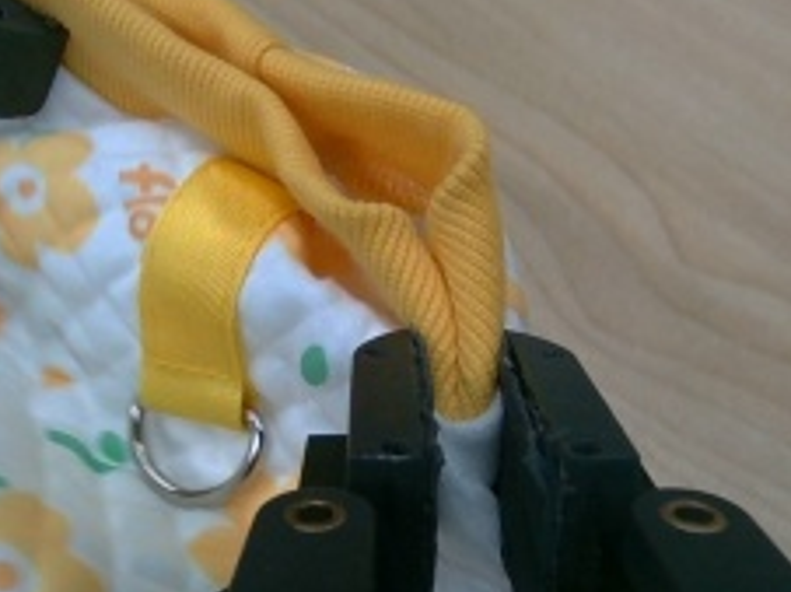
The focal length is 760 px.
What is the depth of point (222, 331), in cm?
9.7
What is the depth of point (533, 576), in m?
0.079
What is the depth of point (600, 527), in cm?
7.4
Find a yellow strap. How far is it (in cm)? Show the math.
Pixel: (229, 204)
Endpoints: (177, 416), (236, 163)
Apparent size = √((236 - 177)² + (416 - 163)²) = 260 px
Actual size ≈ 3.6 cm
Distance from the camera = focal length · actual size / apparent size = 760 · 3.6 / 260 = 10.5 cm
